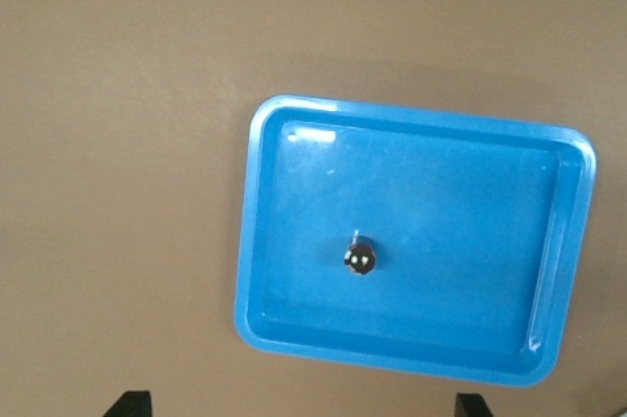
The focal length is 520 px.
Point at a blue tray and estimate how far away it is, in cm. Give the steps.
Location: (468, 205)
Endpoints: (243, 220), (576, 260)
Span in the image = sqrt((576 - 243)**2 + (260 - 220)**2) = 335 px
Real span ~ 33.3 cm
Distance = focal length * real span / span in the image = 520 * 33.3 / 335 = 51.7 cm
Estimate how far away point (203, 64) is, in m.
0.52
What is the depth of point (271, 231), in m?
0.55
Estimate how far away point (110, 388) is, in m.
0.59
